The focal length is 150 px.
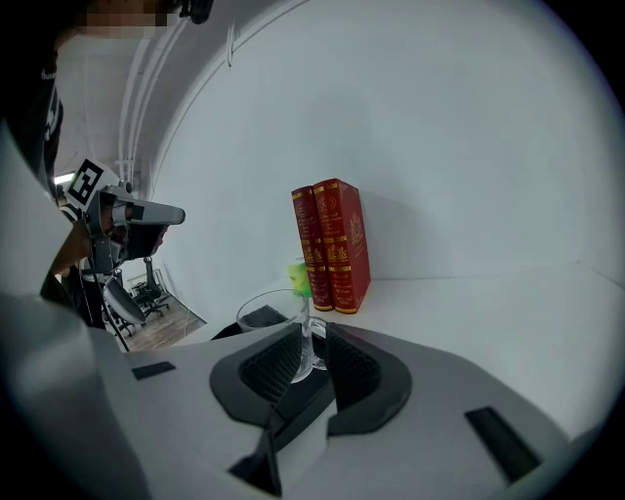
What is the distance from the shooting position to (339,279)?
0.941 ft

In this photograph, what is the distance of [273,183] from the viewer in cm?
50.3

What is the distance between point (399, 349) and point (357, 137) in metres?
0.461

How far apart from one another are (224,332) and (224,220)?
642mm

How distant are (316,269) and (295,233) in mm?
245

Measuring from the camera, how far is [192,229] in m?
0.955

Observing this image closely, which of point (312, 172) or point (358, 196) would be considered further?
point (312, 172)

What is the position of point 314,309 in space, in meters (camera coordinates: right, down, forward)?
(0.005, 0.143, 0.343)

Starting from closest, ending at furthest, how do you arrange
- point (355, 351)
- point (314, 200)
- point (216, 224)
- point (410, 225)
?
point (355, 351)
point (314, 200)
point (410, 225)
point (216, 224)

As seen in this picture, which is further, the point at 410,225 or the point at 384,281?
the point at 384,281

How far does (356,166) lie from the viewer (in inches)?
14.39

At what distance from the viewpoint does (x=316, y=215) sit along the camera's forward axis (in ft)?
0.910

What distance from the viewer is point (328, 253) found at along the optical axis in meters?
0.284

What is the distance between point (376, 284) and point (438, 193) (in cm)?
29.2

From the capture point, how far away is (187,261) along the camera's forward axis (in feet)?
3.926

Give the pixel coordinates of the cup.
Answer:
[272, 327]

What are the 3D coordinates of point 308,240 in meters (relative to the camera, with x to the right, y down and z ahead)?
(-0.009, -0.019, 0.296)

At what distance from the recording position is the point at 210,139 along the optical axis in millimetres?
616
